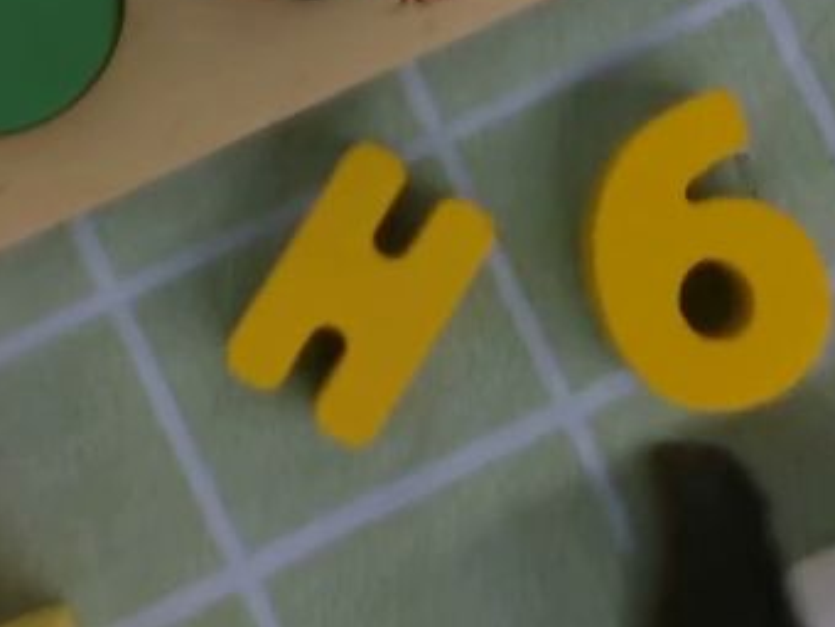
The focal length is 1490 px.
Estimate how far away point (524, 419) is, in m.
0.192
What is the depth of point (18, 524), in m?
0.189
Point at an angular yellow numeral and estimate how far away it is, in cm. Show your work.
Location: (362, 288)
Endpoints: (287, 248), (434, 342)
Size in the image = √((434 − 287)² + (342 − 248)²) = 174 px
Actual size ≈ 2.1 cm
Depth = focal length × actual size / size in the image = 1490 × 2.1 / 174 = 18.0 cm
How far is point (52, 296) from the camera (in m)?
0.191
